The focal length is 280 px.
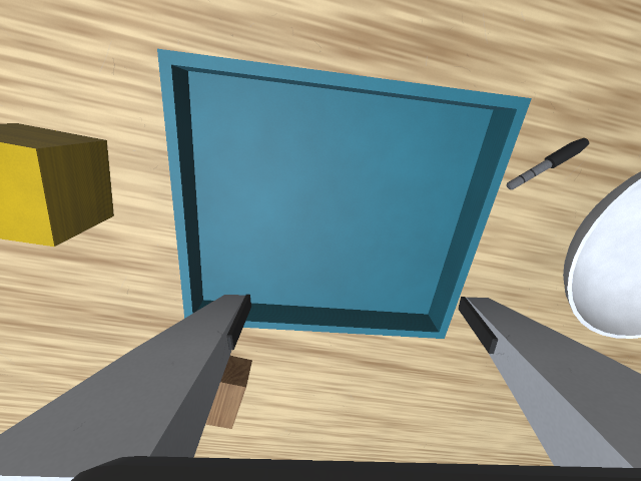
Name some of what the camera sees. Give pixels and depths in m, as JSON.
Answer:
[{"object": "plug", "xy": [550, 161], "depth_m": 0.195}, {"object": "tray", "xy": [330, 191], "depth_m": 0.201}, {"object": "block", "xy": [229, 393], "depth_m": 0.241}, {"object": "cube", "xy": [51, 184], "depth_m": 0.148}]

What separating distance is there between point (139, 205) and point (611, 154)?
0.34 metres

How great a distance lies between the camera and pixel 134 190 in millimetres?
198

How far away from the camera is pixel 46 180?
14.5 centimetres

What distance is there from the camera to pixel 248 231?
0.21 meters

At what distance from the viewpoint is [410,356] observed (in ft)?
0.89

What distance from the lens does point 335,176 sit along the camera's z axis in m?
0.20

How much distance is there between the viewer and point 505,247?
0.23 metres

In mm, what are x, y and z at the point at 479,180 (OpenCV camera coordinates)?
(108, -41, 193)

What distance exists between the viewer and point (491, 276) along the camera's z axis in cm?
23.9

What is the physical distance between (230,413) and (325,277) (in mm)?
151

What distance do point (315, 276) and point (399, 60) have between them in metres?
0.16

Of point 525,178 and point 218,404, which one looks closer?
point 525,178

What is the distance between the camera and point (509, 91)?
183mm

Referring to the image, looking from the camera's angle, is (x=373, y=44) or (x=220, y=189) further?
(x=220, y=189)

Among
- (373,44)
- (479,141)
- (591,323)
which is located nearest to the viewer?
(373,44)

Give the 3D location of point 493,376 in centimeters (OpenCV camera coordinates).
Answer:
(17.6, 13.8, 28.8)

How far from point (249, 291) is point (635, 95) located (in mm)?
302
